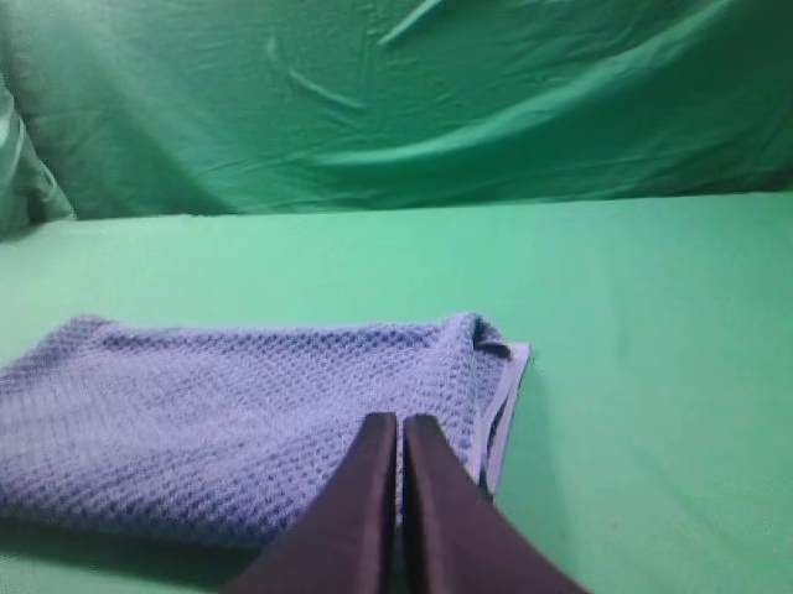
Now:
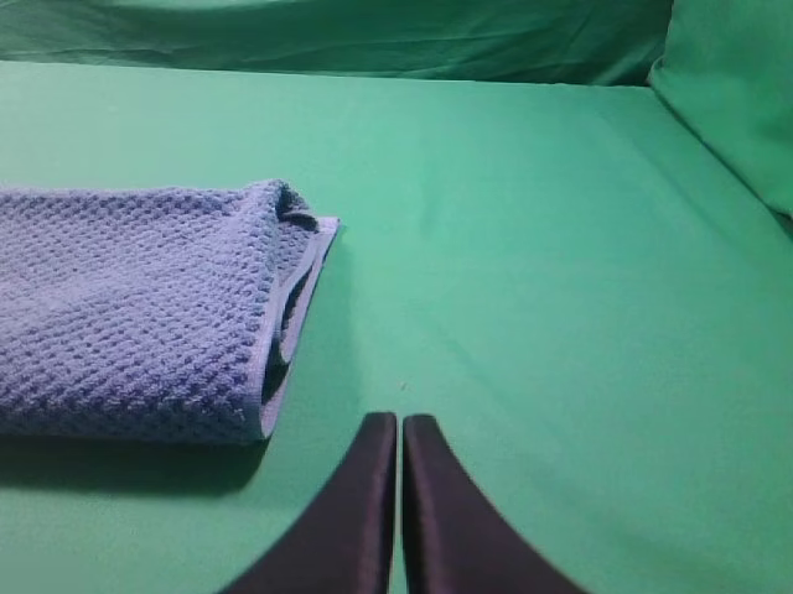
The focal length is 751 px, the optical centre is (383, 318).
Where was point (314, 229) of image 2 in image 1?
[507, 357]
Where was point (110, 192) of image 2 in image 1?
[328, 329]
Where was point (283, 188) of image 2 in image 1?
[477, 320]
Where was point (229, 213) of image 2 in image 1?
[429, 345]
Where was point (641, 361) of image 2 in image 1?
out of view
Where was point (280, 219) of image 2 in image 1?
[475, 349]
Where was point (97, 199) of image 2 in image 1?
[318, 336]
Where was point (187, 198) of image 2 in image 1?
[392, 333]
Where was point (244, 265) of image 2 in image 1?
[448, 397]
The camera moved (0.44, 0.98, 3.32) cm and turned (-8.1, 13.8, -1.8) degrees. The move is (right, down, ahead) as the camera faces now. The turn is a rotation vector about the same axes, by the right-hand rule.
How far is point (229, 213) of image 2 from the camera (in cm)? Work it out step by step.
Match in image 1: (429, 345)
Lens distortion: small
Corrected for the turn = (429, 345) rotated by (8.1, -13.8, 1.8) degrees = (247, 236)
Disparity in y = 236 − 213 = 23 px
Pixels from centre = 236 − 318 = -82 px
Depth = (focal length × move down − pixels from centre × move ahead) ÷ disparity = (751 × 0.98 − (-82) × 3.32) ÷ 23 = (735.98 − (-272.24)) ÷ 23 = 1008.22 ÷ 23 = 43.8 cm
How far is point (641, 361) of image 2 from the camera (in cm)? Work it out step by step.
Match in image 1: out of view, so can't triangulate
Estimated depth ≈ 36.6 cm
